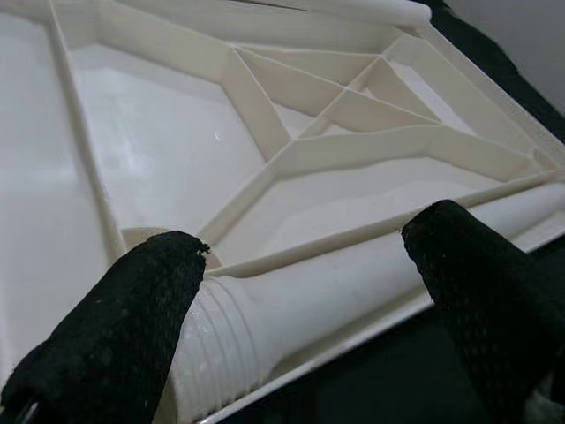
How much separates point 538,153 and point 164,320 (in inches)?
15.67

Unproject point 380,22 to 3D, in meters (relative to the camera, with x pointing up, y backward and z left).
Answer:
(0.203, -0.379, -0.104)

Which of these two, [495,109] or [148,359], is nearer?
[148,359]

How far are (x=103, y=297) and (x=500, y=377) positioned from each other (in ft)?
0.241

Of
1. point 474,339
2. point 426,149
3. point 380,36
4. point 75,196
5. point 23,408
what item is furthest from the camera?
point 380,36

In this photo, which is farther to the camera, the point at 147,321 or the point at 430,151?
the point at 430,151

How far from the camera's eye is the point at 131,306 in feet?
0.206

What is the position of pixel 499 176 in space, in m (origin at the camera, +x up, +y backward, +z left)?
(0.034, -0.332, -0.202)

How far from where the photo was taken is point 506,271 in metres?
0.067

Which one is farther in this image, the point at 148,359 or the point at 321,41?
the point at 321,41

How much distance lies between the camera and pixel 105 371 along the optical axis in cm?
5.6

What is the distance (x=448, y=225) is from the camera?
8.6cm

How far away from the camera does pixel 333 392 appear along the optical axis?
16.4cm

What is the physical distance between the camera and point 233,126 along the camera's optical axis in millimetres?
241

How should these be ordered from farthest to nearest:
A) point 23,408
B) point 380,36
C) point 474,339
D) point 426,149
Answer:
point 380,36 → point 426,149 → point 474,339 → point 23,408

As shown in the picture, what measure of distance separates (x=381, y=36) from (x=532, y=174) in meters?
0.211

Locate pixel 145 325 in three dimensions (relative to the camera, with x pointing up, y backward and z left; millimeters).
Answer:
(-21, -66, 26)

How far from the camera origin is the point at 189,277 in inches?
3.56

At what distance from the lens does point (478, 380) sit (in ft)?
0.230

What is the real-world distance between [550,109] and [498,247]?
1.766 feet

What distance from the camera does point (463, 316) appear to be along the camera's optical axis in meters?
0.076

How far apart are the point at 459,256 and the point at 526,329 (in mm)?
22
